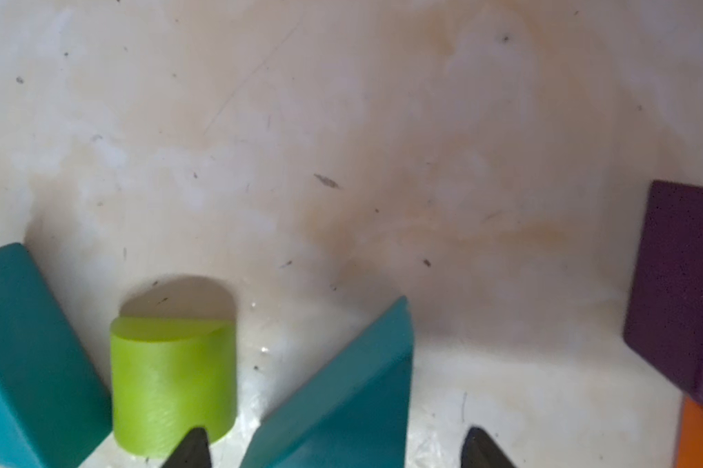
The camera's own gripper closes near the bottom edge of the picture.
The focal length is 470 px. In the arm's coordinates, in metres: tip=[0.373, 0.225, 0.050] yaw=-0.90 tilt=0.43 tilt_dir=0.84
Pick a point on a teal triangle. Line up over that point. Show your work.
Teal triangle: at (342, 455)
Spot straight below the gripper: (334, 435)
Offset right in the picture ≈ 0.002 m
Offset up in the picture ≈ -0.004 m
Picture right, in the arm's axes = (cos(yaw), sin(yaw)) = (cos(-0.90), sin(-0.90)) = (0.622, -0.783)
Picture up, in the arm's axes = (-sin(yaw), cos(yaw)) = (0.783, 0.622)
Move = offset right * picture right + offset up * picture up = 0.002 * (0.622, -0.783) + (-0.004) * (0.783, 0.622) = (-0.002, -0.004) m
Target = tip + move = (0.373, 0.225) + (-0.002, -0.004) = (0.371, 0.221) m
Distance to move = sqrt((-0.002)^2 + (-0.004)^2) = 0.004 m
Lined up before moving (within 0.02 m)? 0.004 < 0.02, so yes
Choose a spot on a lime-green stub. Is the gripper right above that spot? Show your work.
Lime-green stub: at (172, 384)
Spot straight below the gripper: (334, 435)
Offset right in the picture ≈ -0.043 m
Offset up in the picture ≈ 0.004 m
Picture right, in the arm's axes = (cos(yaw), sin(yaw)) = (cos(-0.90), sin(-0.90)) = (0.622, -0.783)
Picture up, in the arm's axes = (-sin(yaw), cos(yaw)) = (0.783, 0.622)
Move = offset right * picture right + offset up * picture up = -0.043 * (0.622, -0.783) + 0.004 * (0.783, 0.622) = (-0.024, 0.036) m
Target = tip + move = (0.373, 0.225) + (-0.024, 0.036) = (0.349, 0.261) m
Distance to move = sqrt((-0.024)^2 + 0.036^2) = 0.043 m
Lined up (within 0.02 m)? 0.043 >= 0.02, so no
